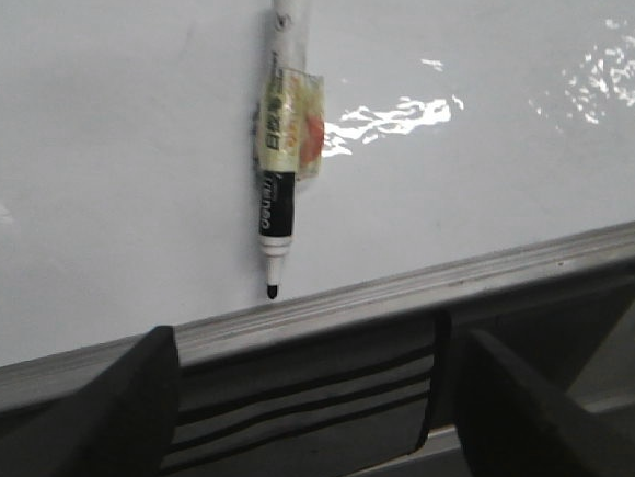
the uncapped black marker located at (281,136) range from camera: 21.5 centimetres
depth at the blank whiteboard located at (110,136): 22.9 centimetres
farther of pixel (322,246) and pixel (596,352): Pixel (596,352)
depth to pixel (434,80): 24.3 centimetres
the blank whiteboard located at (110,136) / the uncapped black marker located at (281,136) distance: 7.5 centimetres
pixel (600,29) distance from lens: 24.8 centimetres
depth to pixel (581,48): 24.9 centimetres
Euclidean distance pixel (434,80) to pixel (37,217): 18.3 centimetres
